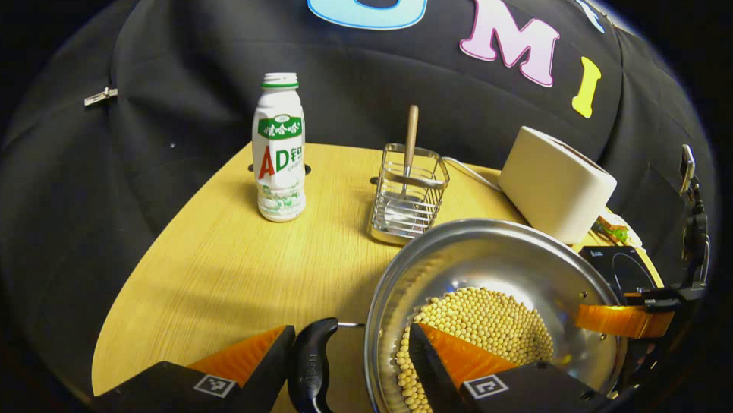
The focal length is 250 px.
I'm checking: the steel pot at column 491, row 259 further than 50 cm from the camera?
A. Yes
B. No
B.

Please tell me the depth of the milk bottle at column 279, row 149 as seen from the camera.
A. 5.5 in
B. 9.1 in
B.

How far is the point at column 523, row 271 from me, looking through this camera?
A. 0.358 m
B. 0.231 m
B.

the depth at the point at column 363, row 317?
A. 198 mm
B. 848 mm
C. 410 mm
A.

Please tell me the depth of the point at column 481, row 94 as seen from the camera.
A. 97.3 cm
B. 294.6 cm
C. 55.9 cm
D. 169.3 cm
C.

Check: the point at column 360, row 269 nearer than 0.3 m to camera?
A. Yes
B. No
A.

